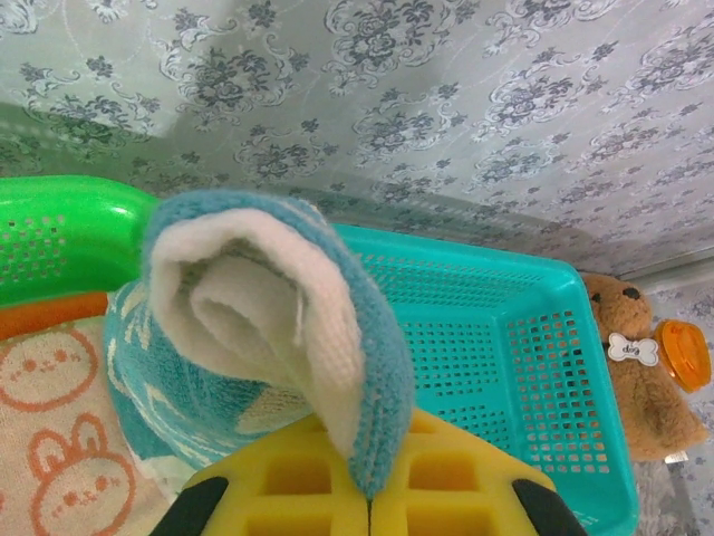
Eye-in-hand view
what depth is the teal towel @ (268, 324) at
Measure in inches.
Roughly 2.8 in.

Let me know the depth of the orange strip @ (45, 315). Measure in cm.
I'd say 26.7 cm.

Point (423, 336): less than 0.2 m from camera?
No.

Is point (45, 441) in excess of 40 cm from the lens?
No.

